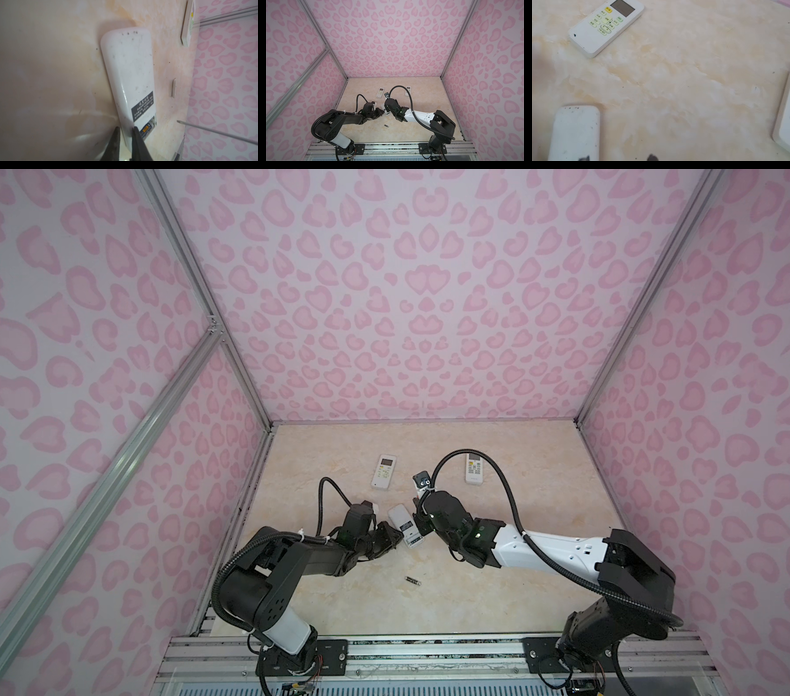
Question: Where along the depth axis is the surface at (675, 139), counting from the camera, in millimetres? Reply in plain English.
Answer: Roughly 275 mm.

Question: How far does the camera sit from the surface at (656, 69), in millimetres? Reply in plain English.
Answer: I'd estimate 313 mm.

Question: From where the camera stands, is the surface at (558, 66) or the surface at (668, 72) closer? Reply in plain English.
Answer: It's the surface at (558, 66).

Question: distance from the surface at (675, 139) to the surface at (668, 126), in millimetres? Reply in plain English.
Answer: 16 mm

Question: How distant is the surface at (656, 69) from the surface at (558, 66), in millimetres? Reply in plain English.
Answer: Approximately 142 mm.

